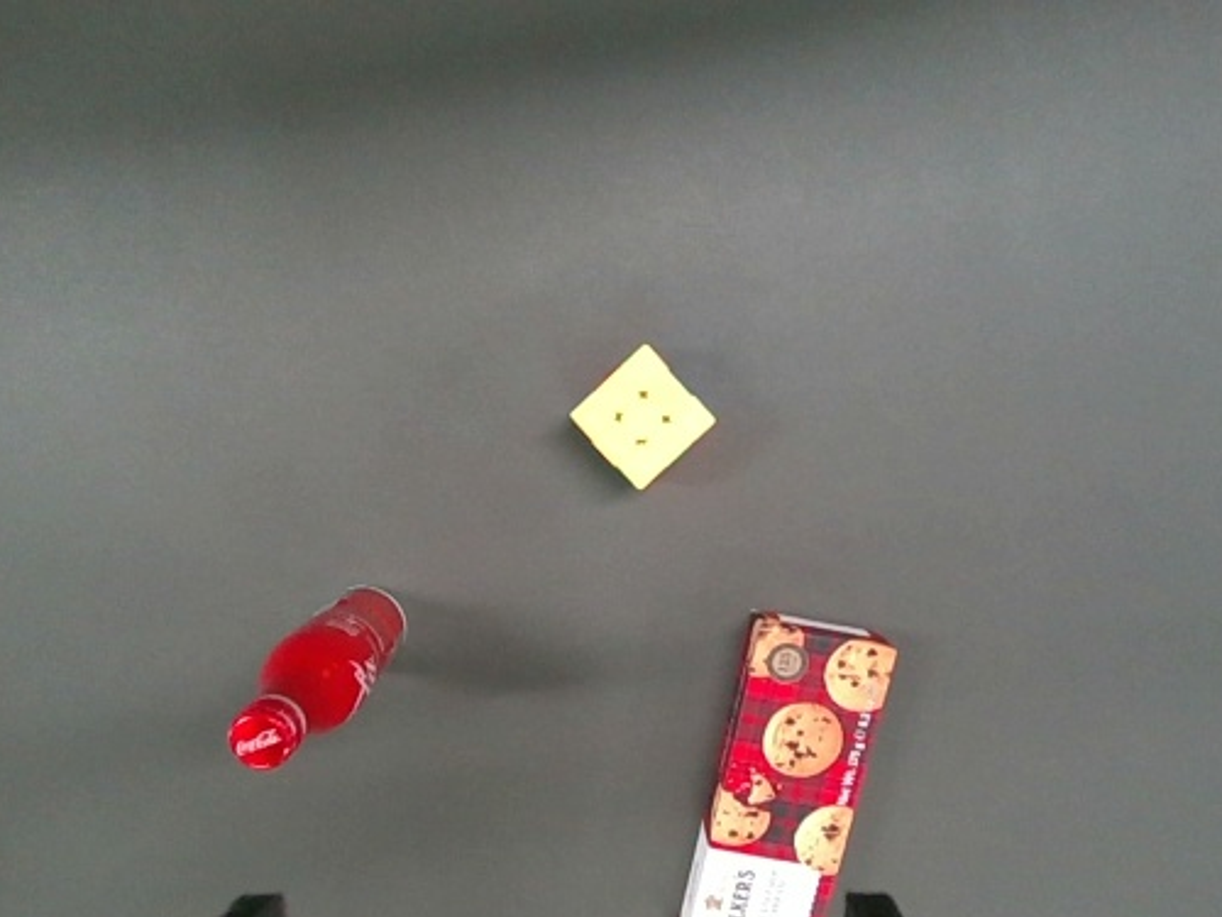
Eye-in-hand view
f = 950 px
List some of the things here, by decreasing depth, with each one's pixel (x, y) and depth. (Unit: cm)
yellow sponge: [641, 416]; 50.5 cm
red bottle: [323, 671]; 45.8 cm

